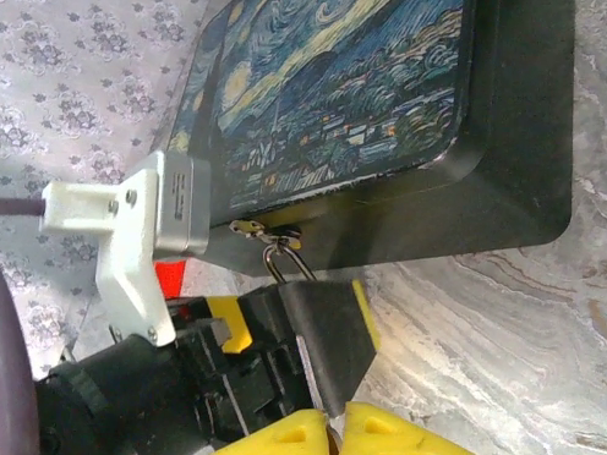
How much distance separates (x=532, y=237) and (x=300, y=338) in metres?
0.103

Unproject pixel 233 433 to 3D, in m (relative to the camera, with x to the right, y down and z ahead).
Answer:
(-0.025, 0.072, 0.165)

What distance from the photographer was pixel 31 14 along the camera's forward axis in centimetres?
62.9

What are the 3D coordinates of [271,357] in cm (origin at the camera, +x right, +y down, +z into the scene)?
(-1.2, 4.9, 17.8)

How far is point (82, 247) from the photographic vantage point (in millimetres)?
693

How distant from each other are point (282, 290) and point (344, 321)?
1.35 inches

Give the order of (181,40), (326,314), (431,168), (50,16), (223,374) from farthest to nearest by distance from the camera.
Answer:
(181,40), (50,16), (326,314), (223,374), (431,168)

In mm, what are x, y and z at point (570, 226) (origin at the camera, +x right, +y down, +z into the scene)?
(109, 0, 188)

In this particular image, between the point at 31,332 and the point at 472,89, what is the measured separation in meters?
0.699

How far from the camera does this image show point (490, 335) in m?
0.199

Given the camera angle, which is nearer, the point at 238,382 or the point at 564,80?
the point at 238,382

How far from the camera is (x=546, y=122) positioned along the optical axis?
18.0cm

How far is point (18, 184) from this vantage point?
641 mm

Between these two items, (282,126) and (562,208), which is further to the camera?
(282,126)

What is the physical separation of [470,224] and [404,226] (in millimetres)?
27

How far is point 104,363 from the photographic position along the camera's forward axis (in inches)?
6.38

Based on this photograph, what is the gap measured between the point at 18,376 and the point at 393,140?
0.122 meters

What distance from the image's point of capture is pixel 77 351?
0.646 meters

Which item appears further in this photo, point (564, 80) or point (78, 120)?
point (78, 120)

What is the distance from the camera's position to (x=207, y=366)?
0.551 feet

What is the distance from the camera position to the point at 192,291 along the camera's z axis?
433mm

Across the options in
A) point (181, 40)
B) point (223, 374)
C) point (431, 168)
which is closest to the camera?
point (431, 168)

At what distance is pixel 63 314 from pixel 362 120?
2.128 ft
